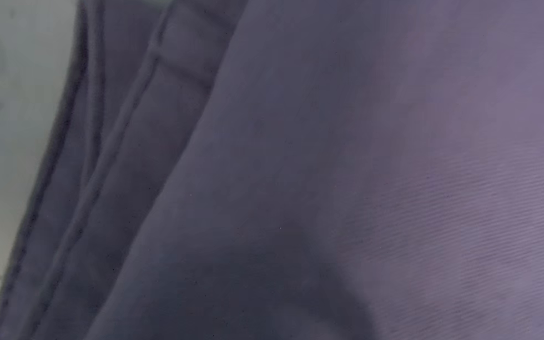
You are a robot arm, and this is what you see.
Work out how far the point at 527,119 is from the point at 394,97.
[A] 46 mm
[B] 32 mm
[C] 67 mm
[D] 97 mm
A
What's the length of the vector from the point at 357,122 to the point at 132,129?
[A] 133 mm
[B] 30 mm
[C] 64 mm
C
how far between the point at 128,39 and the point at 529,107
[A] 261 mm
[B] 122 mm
B
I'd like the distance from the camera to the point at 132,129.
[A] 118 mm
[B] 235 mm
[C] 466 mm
A
